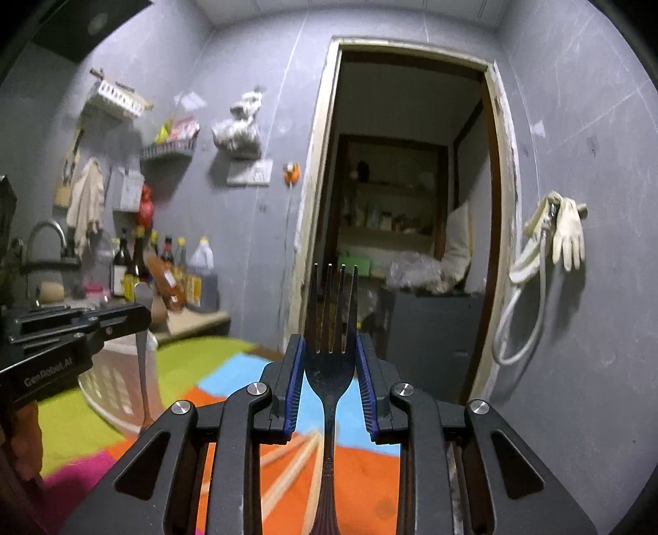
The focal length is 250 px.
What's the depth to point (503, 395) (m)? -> around 0.680 meters
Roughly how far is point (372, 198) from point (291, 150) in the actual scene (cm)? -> around 134.1 centimeters
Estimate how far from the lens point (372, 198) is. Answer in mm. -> around 2020 millimeters
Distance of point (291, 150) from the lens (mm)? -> around 796 millimeters
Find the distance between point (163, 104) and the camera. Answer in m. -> around 0.794 meters
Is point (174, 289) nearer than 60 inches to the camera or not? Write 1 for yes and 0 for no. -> 1
